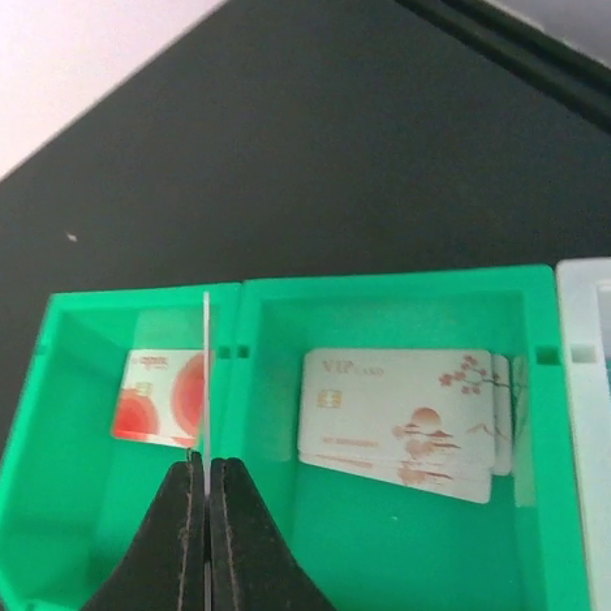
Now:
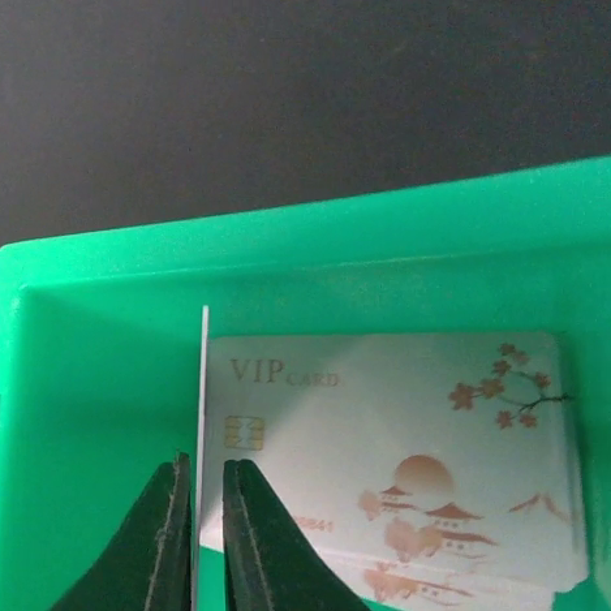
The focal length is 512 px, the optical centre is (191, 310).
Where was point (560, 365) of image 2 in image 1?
[491, 366]
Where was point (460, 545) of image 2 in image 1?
[442, 449]
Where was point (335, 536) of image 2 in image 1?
[379, 449]
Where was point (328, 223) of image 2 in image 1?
[398, 283]
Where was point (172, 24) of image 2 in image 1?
[286, 177]
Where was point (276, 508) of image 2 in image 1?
on the gripper
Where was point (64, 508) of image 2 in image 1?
[260, 404]
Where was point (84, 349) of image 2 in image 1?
[270, 334]
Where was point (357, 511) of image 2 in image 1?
[391, 436]
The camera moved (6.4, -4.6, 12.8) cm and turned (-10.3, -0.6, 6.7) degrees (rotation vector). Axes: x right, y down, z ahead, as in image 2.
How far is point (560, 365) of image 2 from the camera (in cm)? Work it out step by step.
Match in image 1: (491, 366)
Lens distortion: too large to triangulate
Depth by eye ~ 11.3 cm
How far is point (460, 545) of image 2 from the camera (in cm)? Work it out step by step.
Match in image 1: (442, 449)
Lens distortion: small
Corrected for the turn = (442, 449) rotated by (10.3, 0.6, -6.7) degrees = (451, 325)
Disparity in y = 325 - 545 = -220 px
Pixels from centre = 325 - 310 = 15 px
Depth = (focal length * move down - pixels from centre * move ahead) / disparity = (512 * (-4.6) - 15 * 12.8) / (-220) = (-2355.2 - 192) / (-220) = -2547.2 / (-220) = 11.6 cm
